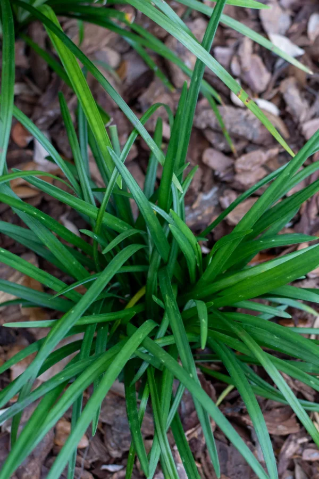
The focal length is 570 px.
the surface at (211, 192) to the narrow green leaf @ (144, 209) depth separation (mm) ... 292
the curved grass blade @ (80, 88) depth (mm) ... 600
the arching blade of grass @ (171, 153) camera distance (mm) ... 593
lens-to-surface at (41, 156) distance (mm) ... 863
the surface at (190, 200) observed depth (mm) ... 875
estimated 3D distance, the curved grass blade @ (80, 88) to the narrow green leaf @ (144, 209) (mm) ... 144
